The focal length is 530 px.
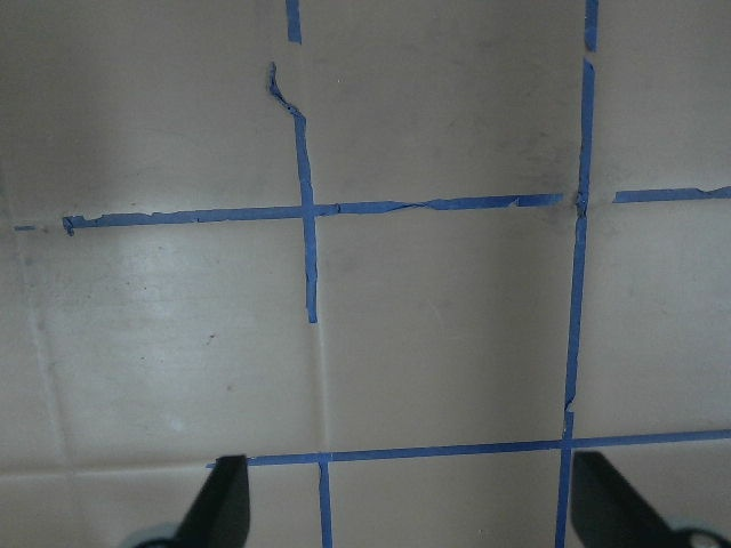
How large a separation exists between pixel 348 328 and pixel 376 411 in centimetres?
8.7

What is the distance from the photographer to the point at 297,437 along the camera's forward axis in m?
0.502

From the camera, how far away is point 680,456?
523mm

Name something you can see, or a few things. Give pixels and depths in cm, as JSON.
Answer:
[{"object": "table", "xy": [411, 502], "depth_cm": 52.5}]

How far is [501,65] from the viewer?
0.427 metres

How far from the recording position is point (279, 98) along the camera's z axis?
16.82 inches

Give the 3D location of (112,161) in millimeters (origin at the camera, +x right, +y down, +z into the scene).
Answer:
(-214, -90, 434)

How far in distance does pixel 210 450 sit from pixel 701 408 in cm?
47.6

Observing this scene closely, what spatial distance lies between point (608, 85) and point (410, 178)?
17.9 cm

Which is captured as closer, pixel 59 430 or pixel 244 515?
pixel 244 515

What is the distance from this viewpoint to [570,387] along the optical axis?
50.0cm

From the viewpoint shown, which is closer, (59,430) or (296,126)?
(296,126)

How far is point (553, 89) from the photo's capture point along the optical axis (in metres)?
0.433

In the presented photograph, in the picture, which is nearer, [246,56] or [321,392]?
[246,56]

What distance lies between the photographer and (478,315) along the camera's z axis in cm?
47.9

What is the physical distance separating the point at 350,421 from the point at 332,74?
12.23 inches

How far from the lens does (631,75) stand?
1.421ft

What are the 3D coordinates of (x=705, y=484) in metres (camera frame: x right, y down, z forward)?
(0.338, 0.218, 0.533)
